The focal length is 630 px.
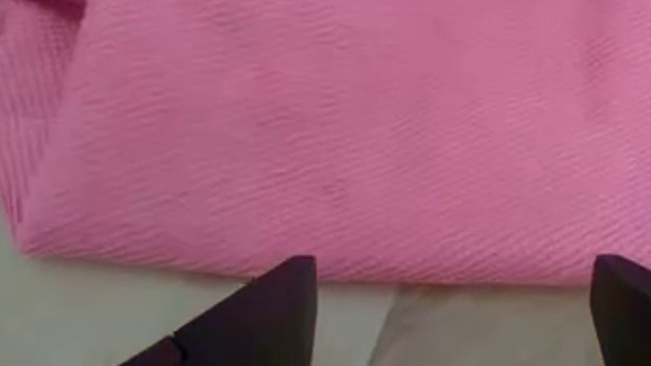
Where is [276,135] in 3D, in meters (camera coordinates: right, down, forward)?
(-0.011, -0.011, 0.148)

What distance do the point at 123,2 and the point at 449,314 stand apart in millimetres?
102

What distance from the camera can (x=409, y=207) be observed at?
0.477 feet

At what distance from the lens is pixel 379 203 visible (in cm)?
14.6

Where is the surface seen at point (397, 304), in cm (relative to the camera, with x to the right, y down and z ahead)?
(1.7, 2.8, 14.4)

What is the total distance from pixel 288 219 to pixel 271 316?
0.203 feet

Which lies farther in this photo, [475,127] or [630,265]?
[475,127]

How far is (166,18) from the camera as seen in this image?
0.149 meters

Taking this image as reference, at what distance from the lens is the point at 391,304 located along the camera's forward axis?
0.144 meters

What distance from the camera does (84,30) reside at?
146 mm

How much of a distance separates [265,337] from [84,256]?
0.263 ft

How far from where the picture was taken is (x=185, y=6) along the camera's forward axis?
0.152 metres

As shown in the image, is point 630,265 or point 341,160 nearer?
point 630,265

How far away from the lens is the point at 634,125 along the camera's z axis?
6.24 inches

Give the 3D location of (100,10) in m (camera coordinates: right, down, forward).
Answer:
(-0.049, -0.038, 0.146)

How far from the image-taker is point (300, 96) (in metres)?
0.151

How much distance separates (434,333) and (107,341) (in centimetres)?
7.0

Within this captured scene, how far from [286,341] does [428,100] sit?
0.087 m

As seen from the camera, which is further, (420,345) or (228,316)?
(420,345)

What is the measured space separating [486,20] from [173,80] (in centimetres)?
8.2

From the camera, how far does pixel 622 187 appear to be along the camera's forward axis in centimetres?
15.1
